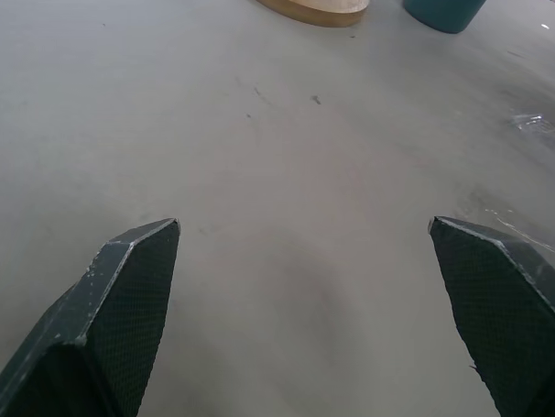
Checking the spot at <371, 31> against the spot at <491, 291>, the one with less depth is the spot at <491, 291>.
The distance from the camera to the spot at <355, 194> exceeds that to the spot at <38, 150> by 0.037 meters.
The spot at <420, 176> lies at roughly 0.204 meters from the camera.
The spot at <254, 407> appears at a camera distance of 0.100 meters.
